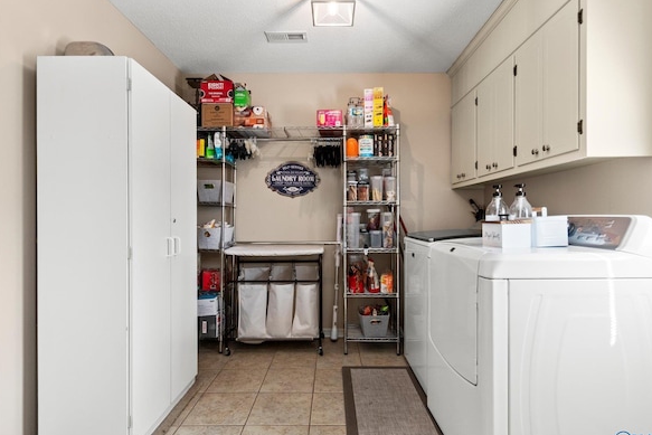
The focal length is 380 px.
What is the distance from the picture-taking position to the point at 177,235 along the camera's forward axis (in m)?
2.36

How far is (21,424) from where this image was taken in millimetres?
1773

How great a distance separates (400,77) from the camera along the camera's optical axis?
3.69 metres

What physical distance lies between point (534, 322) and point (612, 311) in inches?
11.4

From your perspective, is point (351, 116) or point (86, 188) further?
point (351, 116)

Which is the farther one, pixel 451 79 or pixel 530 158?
pixel 451 79

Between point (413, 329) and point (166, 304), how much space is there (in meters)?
1.71

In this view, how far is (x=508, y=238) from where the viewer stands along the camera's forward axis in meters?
1.69

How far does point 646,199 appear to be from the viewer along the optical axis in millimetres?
1754

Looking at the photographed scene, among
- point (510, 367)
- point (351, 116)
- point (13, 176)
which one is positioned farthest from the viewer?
point (351, 116)

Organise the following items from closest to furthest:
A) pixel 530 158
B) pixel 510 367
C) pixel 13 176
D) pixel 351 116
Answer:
pixel 510 367
pixel 13 176
pixel 530 158
pixel 351 116

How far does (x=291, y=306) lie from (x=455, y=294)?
177cm

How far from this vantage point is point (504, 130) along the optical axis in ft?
8.37

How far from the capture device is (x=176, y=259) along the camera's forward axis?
2.34 meters

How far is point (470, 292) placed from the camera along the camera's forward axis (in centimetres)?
166

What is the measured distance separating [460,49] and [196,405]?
3.33 m

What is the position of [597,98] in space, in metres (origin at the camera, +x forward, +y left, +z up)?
(1.72, -1.23, 0.54)

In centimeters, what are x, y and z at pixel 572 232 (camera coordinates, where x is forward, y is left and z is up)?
(185, -119, -7)

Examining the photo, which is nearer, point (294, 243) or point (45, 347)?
point (45, 347)

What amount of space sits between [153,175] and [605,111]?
7.35 ft

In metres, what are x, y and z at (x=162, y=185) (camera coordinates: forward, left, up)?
(2.17, 0.94, 0.19)

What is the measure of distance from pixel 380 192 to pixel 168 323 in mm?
1973

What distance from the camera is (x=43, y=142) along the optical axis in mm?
1770
